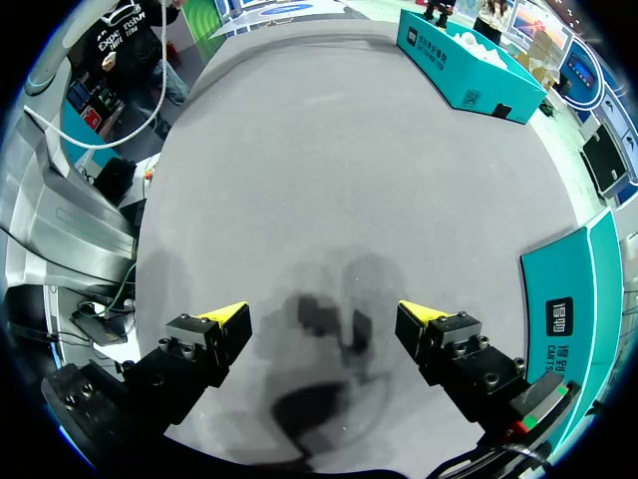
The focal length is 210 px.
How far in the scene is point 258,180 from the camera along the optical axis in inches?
11.34

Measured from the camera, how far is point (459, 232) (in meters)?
0.247

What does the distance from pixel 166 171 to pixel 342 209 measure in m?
0.337

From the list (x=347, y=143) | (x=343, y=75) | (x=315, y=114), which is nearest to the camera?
(x=347, y=143)

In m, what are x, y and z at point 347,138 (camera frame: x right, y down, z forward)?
(0.037, -0.141, 0.306)

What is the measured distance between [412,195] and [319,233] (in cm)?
13.6

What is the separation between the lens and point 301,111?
0.333m

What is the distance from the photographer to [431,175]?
0.910 feet

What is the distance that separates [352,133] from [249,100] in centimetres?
23.3

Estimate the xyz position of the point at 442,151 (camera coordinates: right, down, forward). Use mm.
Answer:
(196, -129, 292)

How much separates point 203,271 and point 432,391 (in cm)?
33.7

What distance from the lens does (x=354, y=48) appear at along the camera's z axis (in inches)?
16.99

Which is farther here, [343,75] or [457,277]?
[343,75]

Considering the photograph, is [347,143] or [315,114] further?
[315,114]

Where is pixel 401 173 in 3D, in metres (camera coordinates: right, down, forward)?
(0.111, -0.080, 0.280)

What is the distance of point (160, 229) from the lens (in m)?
0.272

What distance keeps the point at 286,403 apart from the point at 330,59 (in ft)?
2.218

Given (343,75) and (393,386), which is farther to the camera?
(343,75)

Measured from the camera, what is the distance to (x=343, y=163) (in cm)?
29.0

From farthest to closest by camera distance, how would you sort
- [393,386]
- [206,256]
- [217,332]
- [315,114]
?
[315,114] > [206,256] > [393,386] > [217,332]

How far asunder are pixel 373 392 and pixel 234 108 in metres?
0.525

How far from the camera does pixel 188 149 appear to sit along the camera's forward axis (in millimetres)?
325

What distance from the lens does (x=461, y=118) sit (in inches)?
12.66
